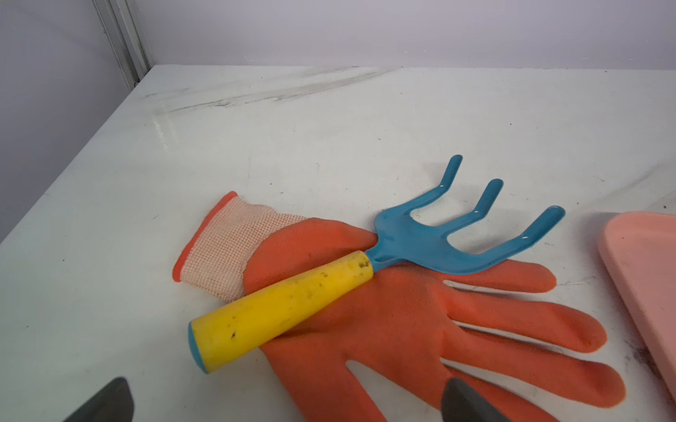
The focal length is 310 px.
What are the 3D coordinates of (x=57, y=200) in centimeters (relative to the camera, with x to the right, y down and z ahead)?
(-23.2, -0.8, 22.2)

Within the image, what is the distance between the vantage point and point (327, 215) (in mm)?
224

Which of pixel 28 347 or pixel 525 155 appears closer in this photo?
pixel 28 347

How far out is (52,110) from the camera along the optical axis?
26.5cm

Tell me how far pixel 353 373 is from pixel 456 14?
377 millimetres

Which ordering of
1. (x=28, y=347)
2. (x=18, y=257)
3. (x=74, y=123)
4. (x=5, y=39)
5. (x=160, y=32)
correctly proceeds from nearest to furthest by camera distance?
(x=28, y=347) < (x=18, y=257) < (x=5, y=39) < (x=74, y=123) < (x=160, y=32)

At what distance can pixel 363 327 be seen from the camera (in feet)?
0.515

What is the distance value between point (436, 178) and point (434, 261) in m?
0.091

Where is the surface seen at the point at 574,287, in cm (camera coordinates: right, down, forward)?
(13.4, 4.2, 19.9)

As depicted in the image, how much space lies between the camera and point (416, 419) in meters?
0.146

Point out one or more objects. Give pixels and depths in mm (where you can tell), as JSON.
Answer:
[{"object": "orange glove", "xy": [405, 331], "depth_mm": 156}, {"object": "blue rake", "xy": [335, 280], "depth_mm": 163}, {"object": "pink tray", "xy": [675, 284]}]

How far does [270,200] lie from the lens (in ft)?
0.761

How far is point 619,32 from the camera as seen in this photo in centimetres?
39.3

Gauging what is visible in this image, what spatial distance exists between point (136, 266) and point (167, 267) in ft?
0.075

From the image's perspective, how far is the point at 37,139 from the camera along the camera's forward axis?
0.248 meters

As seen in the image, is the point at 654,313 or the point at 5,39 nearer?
the point at 654,313

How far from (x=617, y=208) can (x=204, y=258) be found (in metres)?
0.280

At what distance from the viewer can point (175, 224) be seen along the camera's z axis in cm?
21.1
